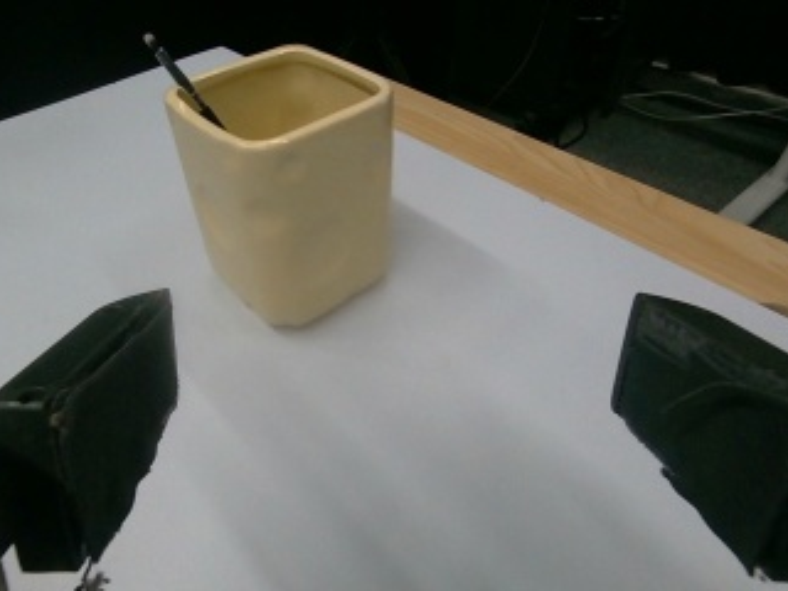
Compared to 0.06 metres, is the cup @ <289, 168> wider?
yes

Camera-to-cup @ <289, 168> range, in m? Answer in a sentence.
Measured from the camera, the cup @ <289, 168> is 0.211 metres away.

